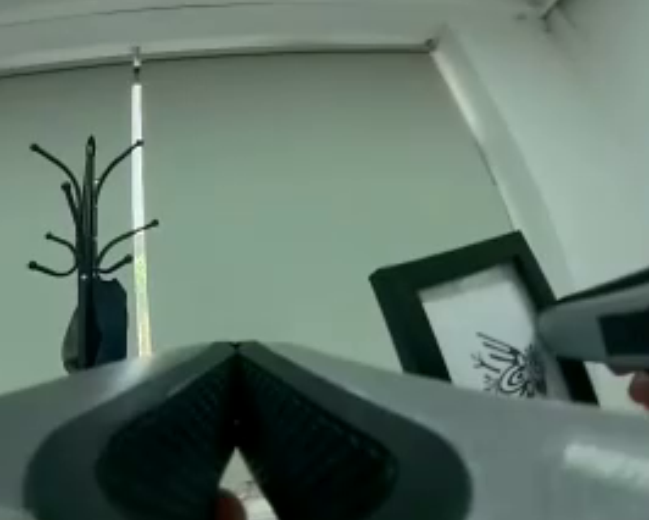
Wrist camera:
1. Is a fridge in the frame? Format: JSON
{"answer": false}
